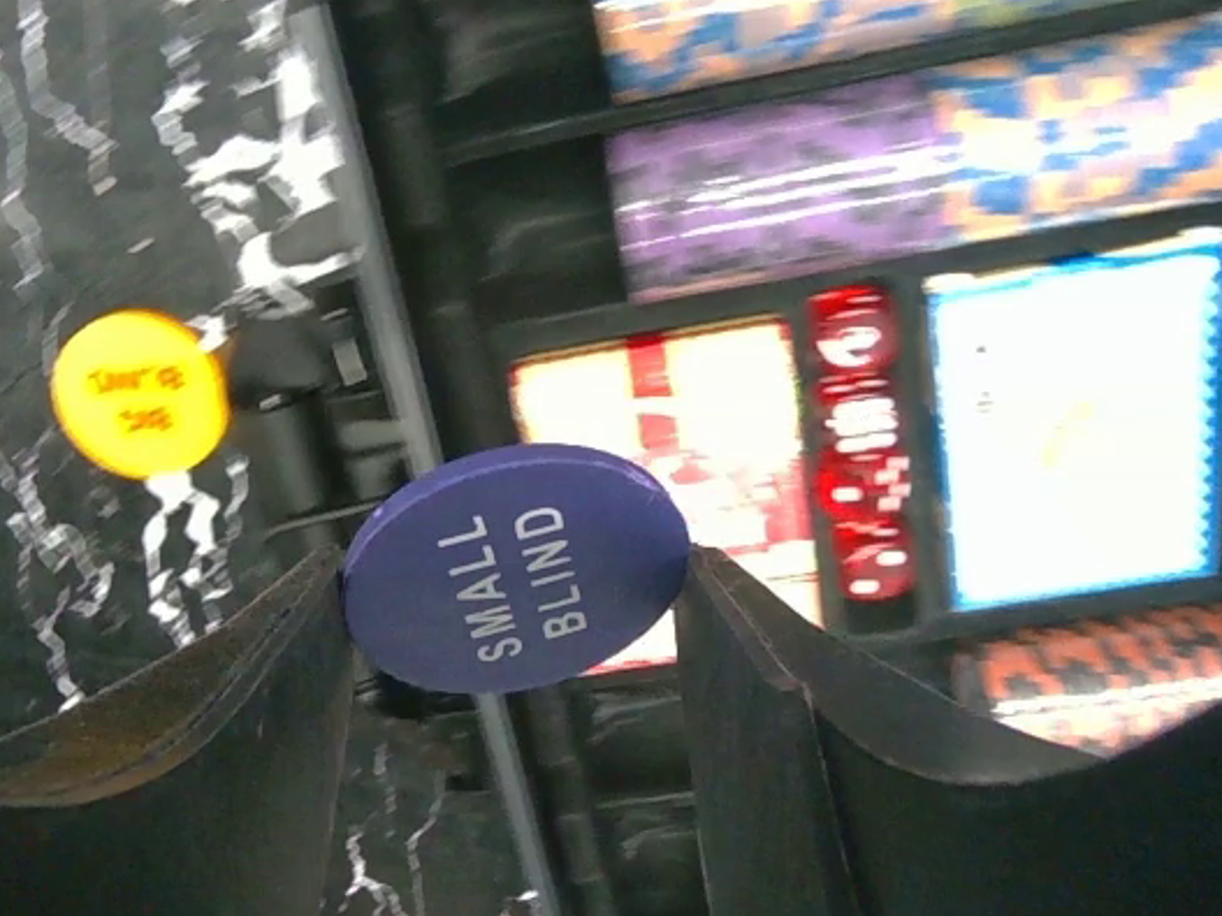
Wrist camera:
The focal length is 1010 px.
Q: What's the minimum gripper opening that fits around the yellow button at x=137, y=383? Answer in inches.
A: Something like 1.9 in.
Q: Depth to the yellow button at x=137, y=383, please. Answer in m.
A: About 0.283 m from the camera.
